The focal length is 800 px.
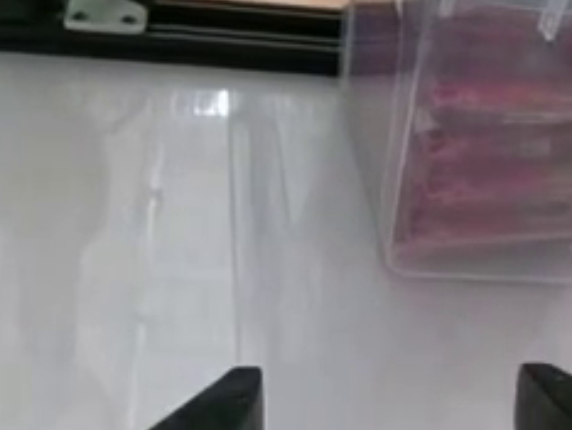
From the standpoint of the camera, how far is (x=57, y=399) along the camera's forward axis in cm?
28.6

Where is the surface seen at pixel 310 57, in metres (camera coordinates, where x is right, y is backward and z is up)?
(0.016, -0.517, 0.100)

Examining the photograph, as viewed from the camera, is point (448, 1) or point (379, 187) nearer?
point (448, 1)

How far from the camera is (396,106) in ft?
1.113

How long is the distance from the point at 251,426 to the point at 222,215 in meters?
0.299

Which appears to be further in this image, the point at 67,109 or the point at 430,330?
the point at 67,109

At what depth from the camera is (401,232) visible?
34.9 cm

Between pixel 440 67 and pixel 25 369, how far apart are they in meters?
0.191

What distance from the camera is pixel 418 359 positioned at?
1.054 feet

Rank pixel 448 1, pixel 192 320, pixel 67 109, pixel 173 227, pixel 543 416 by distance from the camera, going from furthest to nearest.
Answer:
pixel 67 109 → pixel 173 227 → pixel 192 320 → pixel 448 1 → pixel 543 416

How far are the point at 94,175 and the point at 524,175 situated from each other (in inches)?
8.15

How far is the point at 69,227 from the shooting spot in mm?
366

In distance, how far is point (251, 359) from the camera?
1.022ft

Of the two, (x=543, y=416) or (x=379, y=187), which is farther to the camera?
(x=379, y=187)

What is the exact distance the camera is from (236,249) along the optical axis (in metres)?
0.366

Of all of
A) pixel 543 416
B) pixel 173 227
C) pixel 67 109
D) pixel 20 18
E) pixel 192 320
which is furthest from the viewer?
pixel 20 18

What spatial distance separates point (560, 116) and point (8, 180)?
0.837 ft

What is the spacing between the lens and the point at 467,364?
322mm

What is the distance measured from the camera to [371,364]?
316 mm

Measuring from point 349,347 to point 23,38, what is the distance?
29.7 cm

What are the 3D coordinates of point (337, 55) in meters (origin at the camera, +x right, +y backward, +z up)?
(0.034, -0.515, 0.102)

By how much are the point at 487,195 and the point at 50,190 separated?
205 millimetres

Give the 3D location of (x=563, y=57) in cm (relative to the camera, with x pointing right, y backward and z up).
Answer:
(10.2, -29.1, 5.7)
